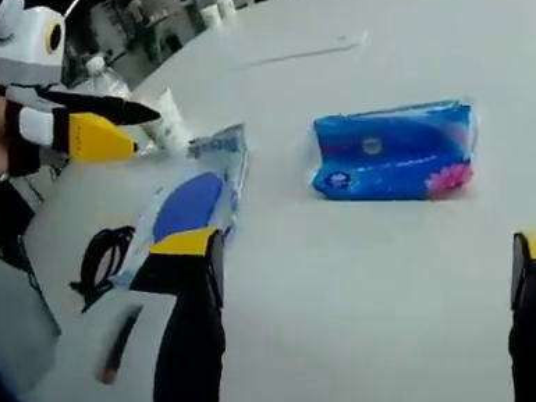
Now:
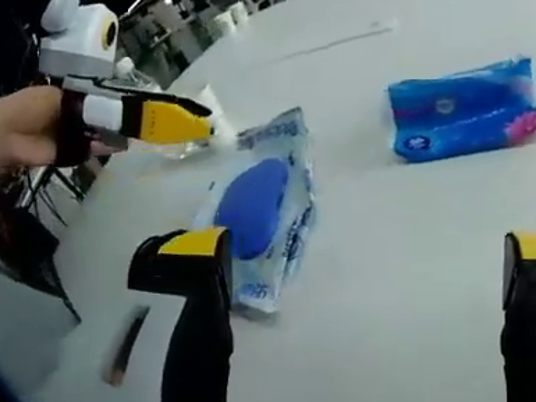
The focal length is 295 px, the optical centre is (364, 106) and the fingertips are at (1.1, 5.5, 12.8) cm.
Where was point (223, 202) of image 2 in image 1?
[163, 209]
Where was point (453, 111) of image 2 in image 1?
[380, 153]
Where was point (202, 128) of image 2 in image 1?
[127, 145]
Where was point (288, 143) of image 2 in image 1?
[226, 159]
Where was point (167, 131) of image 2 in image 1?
[93, 147]
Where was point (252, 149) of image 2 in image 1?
[198, 159]
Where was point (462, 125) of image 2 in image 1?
[387, 169]
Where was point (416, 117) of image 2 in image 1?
[344, 153]
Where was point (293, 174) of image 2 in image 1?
[224, 191]
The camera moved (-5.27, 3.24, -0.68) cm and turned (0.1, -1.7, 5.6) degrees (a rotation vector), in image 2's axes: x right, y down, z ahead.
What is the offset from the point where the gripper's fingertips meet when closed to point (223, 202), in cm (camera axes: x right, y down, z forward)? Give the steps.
Match in image 1: (163, 209)
Lens distortion: too large to triangulate
Depth ~ 25.9 cm
Right of the camera ~ -14.1 cm
Down from the camera ~ 9.6 cm
From the fingertips = (right, down, depth) - fingertips = (-14.1, 9.6, 25.9) - (1.1, 5.5, 12.8) = (-15.2, 4.1, 13.1) cm
Would the fingertips close on that exact spot? no
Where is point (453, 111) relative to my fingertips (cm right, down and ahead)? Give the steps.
Match in image 1: (380, 153)
Lens distortion: small
Corrected for the turn = (380, 153) rotated by (-0.1, 1.7, -5.6) degrees = (393, 151)
Disparity in x = 393 - 453 = -60 px
Pixels from centre = 393 - 364 = 29 px
Depth = (focal length * move right - pixels from centre * move ahead) / disparity = (295 * (-5.27) - 29 * (-0.68)) / (-60) = (-1554.65 - (-19.72)) / (-60) = -1534.93 / (-60) = 25.6 cm
Right of the camera ~ 7.9 cm
Down from the camera ~ 0.5 cm
From the fingertips = (right, down, depth) - fingertips = (7.9, 0.5, 25.6) - (1.1, 5.5, 12.8) = (6.8, -5.0, 12.8) cm
Would the fingertips close on that exact spot? no
